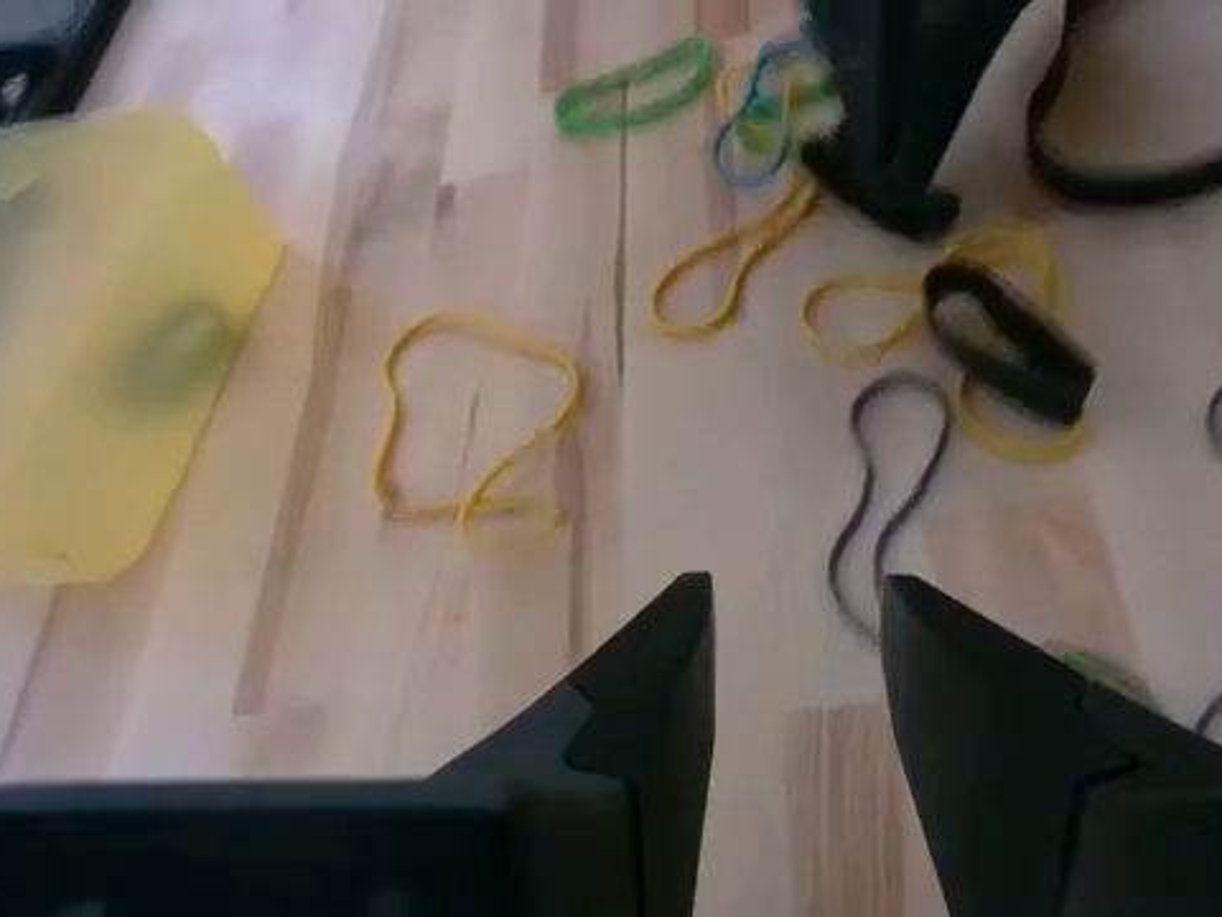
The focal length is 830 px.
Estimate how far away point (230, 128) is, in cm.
43.3
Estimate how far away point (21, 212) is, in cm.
36.6
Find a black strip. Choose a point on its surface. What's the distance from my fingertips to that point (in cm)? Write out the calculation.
Where the fingertips would meet: at (801, 611), depth ≈ 11.0 cm
Black strip: at (1042, 378), depth ≈ 21.5 cm
Forward = object depth − fingertip depth = 21.5 − 11.0 = 10.5 cm
Right of the fingertips ≈ 7.3 cm
Down from the fingertips ≈ -4.2 cm
Distance = √(forward² + right² + down²) = √(10.5² + 7.3² + (-4.2)²) = 13.5 cm
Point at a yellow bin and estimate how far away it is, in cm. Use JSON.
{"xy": [75, 447], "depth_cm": 27.5}
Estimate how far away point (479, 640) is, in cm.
24.4
